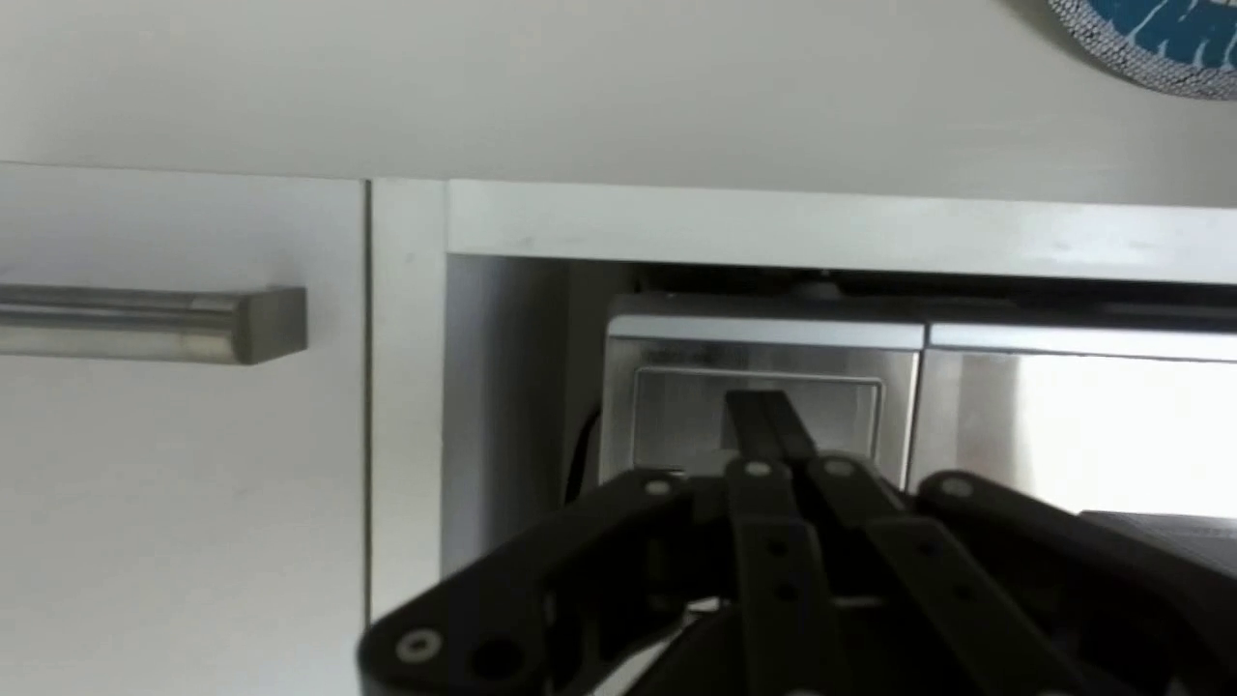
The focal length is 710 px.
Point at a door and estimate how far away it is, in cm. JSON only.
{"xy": [1072, 426], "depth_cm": 19.3}
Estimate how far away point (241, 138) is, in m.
0.526
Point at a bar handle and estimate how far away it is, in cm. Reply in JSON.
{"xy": [261, 328], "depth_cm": 16.1}
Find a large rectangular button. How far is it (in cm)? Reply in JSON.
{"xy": [676, 410], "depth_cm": 19.3}
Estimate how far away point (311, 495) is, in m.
0.190
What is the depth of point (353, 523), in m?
0.191
